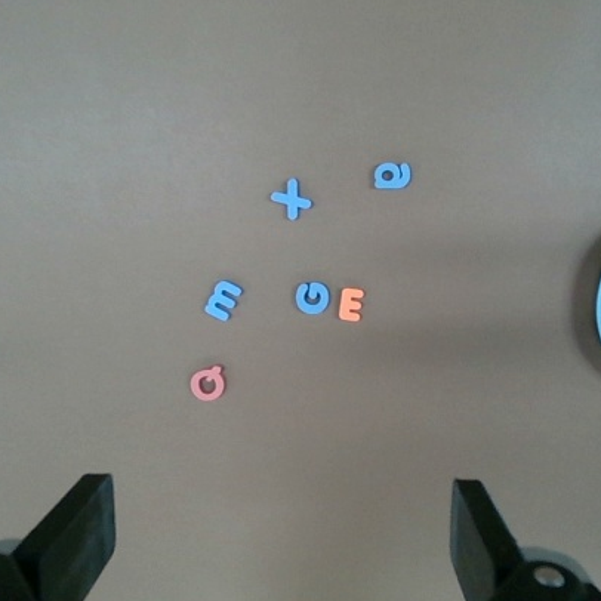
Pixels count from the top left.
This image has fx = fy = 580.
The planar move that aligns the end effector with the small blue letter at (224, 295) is 8.4 centimetres left and 2.3 centimetres up.
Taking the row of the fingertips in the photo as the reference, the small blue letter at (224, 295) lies above it.
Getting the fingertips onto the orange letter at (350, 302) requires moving 3.9 centimetres right, 1.5 centimetres up and 40.7 centimetres forward.
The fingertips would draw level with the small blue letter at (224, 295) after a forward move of 40.1 centimetres.
